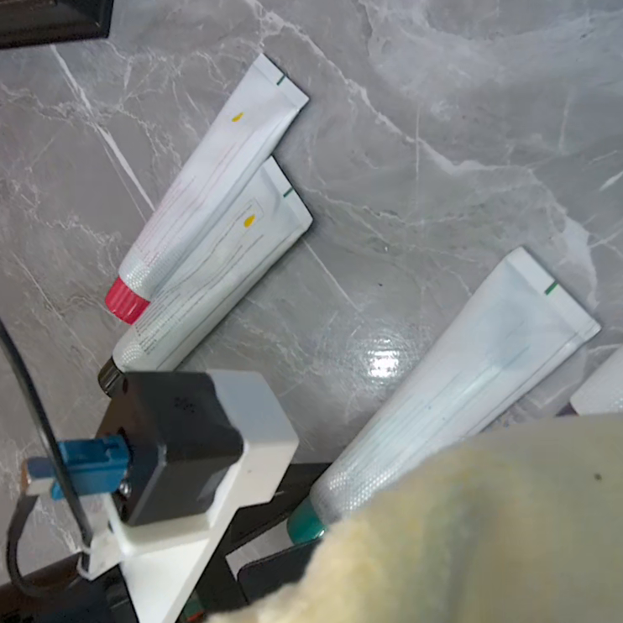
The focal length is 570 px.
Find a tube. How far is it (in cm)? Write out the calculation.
Location: (266, 101)
Endpoints: (116, 315), (284, 75)
Size in pixels = sqrt((284 - 116)^2 + (315 - 75)^2) = 293 px
Physical size ≈ 16.0 cm
Depth = focal length * physical size / size in pixels = 570 * 16.0 / 293 = 31.1 cm
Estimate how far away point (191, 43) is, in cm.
35.1
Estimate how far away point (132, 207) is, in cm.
37.5
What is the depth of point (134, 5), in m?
0.378
